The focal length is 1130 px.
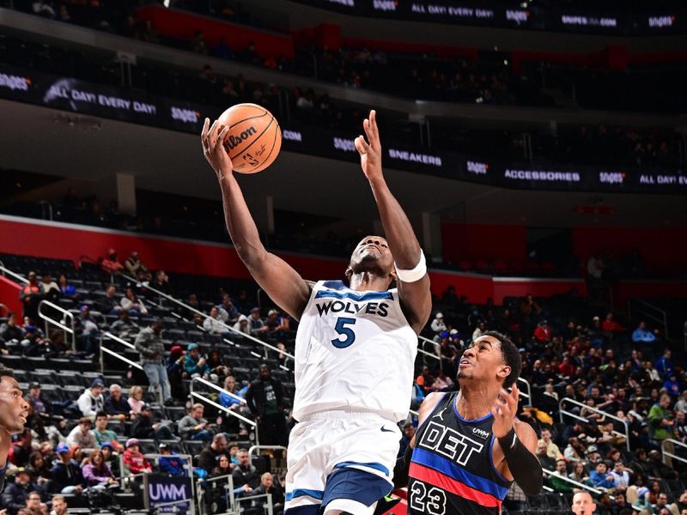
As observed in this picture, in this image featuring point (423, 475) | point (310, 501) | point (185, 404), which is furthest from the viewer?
point (185, 404)

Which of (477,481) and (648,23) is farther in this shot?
(648,23)

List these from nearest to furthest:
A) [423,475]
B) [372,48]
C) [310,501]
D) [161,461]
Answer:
[310,501]
[423,475]
[161,461]
[372,48]

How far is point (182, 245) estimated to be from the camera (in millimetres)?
27516

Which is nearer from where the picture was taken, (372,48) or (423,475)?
(423,475)

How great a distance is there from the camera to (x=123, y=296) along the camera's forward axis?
20797mm

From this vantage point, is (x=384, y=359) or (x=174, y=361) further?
(x=174, y=361)

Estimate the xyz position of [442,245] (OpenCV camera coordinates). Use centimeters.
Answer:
(310, -36, 3547)

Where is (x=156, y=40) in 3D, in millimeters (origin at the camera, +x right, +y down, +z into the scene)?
(-4597, -5337, 27891)

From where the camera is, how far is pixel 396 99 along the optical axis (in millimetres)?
32656

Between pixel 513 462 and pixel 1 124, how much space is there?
21.5 metres

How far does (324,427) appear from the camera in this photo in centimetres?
519

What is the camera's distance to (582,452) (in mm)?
19219

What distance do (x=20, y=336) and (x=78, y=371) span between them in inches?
39.7

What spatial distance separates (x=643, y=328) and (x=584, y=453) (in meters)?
11.4

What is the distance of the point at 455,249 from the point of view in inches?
1389

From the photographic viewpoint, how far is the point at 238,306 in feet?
78.7

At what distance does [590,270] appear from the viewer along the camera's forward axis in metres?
34.6

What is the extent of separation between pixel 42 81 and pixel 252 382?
9982 millimetres

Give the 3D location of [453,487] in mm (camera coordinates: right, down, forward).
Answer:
(572, 1196, 5879)

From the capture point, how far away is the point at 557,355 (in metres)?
25.8

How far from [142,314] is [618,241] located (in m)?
21.9

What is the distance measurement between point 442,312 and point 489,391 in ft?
68.5
